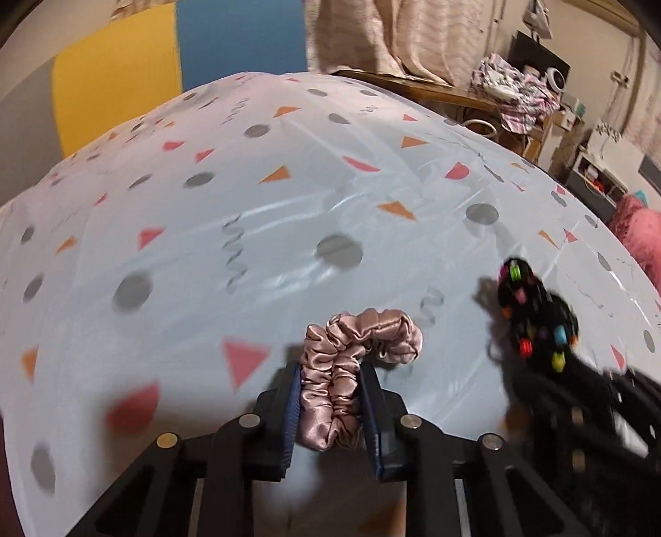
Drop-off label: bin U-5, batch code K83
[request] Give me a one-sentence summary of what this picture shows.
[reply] A black gripper holds a shiny pink scrunchie over a table covered with a white sheet printed with coloured shapes, with a cluttered room behind it.
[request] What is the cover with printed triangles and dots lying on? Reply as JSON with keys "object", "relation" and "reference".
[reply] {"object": "patterned cover", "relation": "on", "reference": "table"}
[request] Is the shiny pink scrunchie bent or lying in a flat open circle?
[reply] Bent and bunched up
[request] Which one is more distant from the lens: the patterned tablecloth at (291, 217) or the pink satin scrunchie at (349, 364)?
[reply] the patterned tablecloth
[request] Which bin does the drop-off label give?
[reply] The label gives bin U-5.
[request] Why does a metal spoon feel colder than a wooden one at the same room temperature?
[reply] Metal conducts heat away from your hand faster than wood does.
